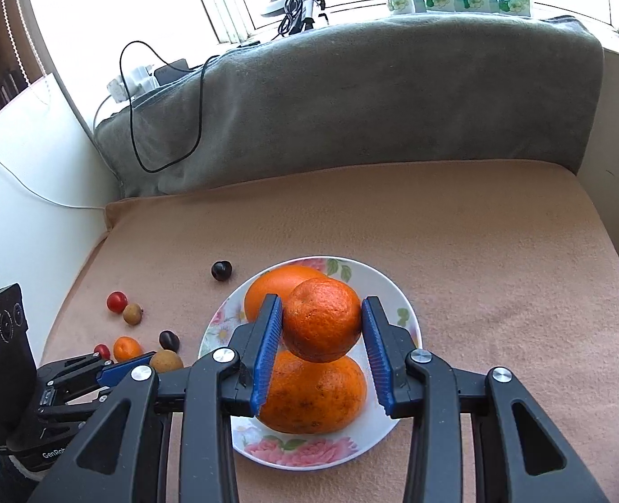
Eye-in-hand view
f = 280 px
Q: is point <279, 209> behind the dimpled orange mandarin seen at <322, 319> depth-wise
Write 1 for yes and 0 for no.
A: 1
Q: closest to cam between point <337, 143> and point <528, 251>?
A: Point <528, 251>
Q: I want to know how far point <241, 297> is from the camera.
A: 25.4 centimeters
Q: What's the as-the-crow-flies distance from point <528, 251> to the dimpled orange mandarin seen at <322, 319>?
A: 22.5 centimeters
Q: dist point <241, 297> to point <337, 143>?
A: 20.8 centimeters
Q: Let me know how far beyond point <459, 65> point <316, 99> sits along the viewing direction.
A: 7.2 centimeters
